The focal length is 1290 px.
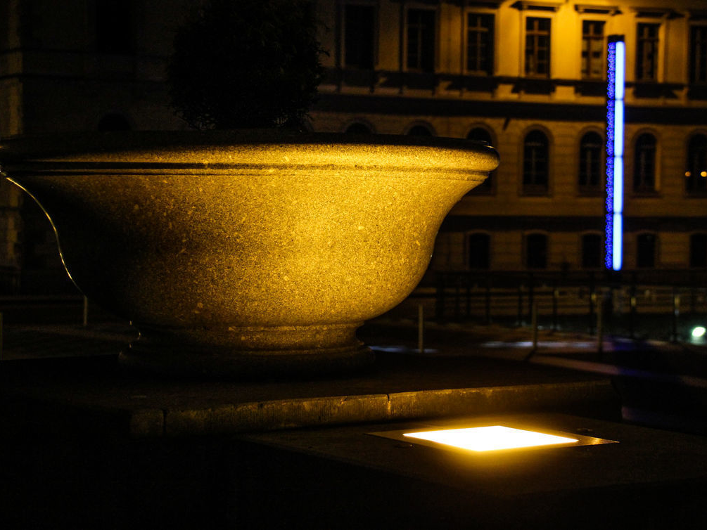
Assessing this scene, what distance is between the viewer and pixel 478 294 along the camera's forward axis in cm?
2429

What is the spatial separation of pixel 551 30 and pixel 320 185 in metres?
33.5

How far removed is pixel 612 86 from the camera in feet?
85.0

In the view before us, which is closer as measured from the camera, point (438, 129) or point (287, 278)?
point (287, 278)

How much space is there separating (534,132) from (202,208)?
33075 mm

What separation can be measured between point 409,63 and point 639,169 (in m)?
8.16

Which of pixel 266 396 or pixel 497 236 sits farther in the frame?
pixel 497 236

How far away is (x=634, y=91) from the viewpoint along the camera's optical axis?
4036cm

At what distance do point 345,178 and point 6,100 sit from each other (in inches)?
1136

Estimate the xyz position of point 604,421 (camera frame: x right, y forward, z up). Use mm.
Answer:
(1520, 7804, -947)

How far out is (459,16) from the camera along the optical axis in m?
38.7

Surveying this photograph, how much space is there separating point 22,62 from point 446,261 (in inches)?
517

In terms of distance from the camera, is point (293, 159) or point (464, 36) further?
point (464, 36)

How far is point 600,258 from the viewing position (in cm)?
3978

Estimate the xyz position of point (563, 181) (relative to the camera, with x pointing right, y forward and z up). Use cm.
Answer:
(646, 3963, 258)

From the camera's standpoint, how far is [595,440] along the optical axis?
6.90m

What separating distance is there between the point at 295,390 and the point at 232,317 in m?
0.69

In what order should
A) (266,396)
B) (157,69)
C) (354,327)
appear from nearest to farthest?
(266,396), (354,327), (157,69)

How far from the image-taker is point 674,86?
40.8 meters

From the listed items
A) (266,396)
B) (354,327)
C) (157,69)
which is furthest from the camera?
(157,69)

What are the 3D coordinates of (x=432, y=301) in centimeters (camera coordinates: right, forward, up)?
(191, 3125, -88)

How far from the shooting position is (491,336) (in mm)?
20264

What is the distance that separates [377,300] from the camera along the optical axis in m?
8.01
